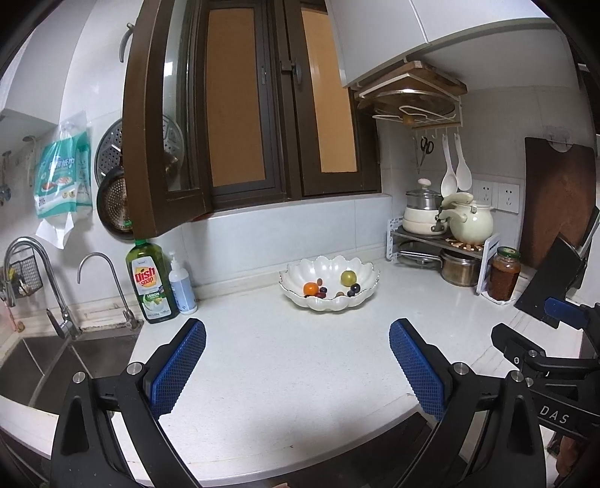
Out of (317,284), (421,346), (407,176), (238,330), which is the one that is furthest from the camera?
(407,176)

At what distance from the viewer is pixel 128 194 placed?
327 mm

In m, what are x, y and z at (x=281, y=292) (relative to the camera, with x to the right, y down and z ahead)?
(-0.049, 0.115, 0.707)

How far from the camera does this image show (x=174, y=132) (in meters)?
0.513

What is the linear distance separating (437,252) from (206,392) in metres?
0.863

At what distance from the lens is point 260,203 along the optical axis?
776mm

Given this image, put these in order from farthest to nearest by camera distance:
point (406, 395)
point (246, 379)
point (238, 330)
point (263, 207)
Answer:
point (263, 207)
point (238, 330)
point (246, 379)
point (406, 395)

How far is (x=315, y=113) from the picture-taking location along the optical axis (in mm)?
723

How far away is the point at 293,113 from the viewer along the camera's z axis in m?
0.702

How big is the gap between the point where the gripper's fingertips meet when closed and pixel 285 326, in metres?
0.429

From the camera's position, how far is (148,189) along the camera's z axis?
0.333m

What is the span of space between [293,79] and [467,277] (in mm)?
894

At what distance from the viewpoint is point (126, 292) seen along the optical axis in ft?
1.969

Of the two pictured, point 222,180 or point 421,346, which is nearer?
point 421,346

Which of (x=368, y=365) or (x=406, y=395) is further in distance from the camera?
(x=368, y=365)

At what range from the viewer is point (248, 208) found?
0.729 metres

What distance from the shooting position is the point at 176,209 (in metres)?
0.441

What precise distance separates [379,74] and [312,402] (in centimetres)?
83.5

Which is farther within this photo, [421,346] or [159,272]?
[159,272]

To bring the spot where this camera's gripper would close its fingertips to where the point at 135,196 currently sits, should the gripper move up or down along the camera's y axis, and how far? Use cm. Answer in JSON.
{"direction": "up", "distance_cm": 13.9}

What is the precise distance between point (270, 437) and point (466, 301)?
23.65 inches

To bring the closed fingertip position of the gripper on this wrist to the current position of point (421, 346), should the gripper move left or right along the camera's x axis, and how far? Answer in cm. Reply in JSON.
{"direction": "right", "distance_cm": 5.1}

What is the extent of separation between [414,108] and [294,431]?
778mm

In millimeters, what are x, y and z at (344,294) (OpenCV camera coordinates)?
(127, 106, 612)

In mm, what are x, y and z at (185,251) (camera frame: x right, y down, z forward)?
(-341, -11, 649)

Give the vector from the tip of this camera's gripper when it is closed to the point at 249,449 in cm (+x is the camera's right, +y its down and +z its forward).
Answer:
(-6.7, 24.1, 10.5)

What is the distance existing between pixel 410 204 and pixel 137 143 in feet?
2.665
